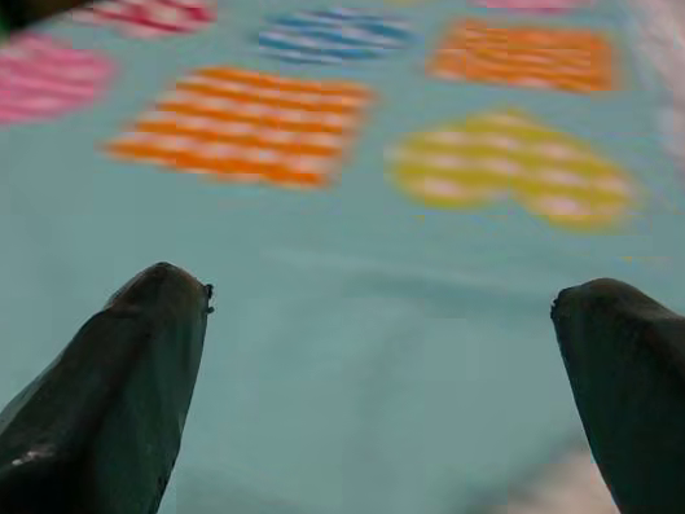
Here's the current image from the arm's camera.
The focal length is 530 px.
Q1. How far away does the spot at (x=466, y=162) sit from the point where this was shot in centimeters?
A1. 30.7cm.

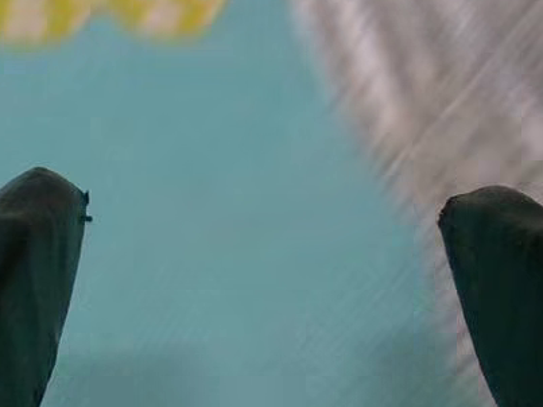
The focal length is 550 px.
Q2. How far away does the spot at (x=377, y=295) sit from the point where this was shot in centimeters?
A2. 16.1cm.

